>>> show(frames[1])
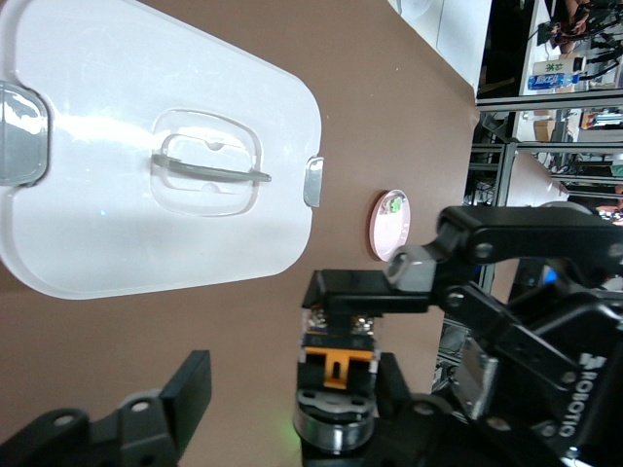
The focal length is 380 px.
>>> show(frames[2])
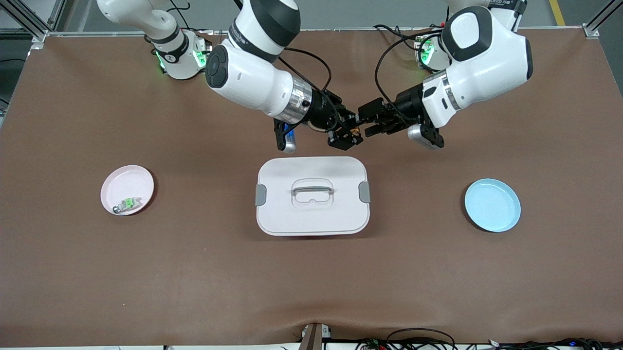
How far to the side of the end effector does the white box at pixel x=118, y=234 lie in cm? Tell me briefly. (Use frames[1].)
15 centimetres to the left, approximately.
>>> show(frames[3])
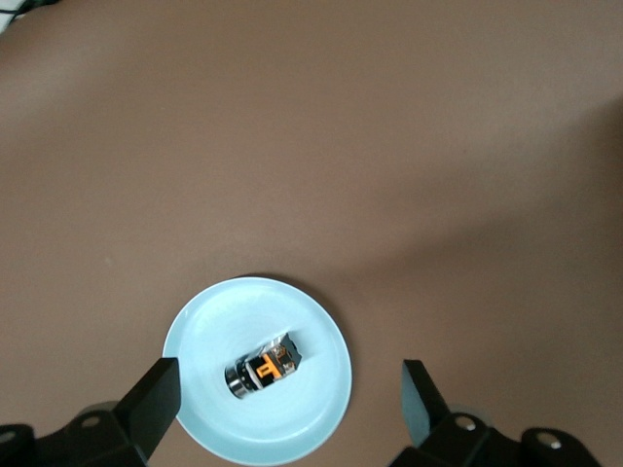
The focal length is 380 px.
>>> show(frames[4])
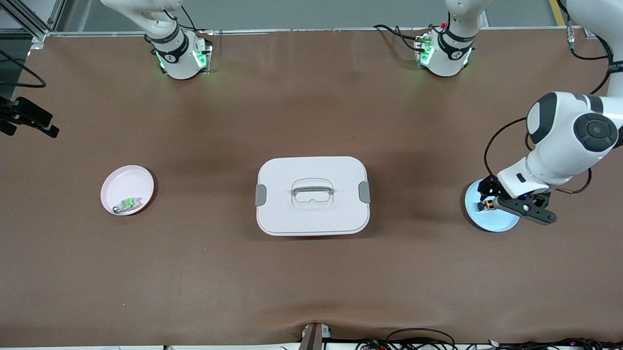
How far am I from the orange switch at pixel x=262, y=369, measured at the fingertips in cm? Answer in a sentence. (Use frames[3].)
I estimate 19 centimetres.
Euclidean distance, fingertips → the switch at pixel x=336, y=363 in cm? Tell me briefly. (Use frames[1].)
My estimate: 2 centimetres.
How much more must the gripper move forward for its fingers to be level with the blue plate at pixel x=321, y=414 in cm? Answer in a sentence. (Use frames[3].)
I'd say 19 centimetres.
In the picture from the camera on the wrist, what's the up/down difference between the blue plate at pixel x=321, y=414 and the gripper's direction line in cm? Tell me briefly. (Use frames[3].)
13 centimetres down relative to the gripper axis.
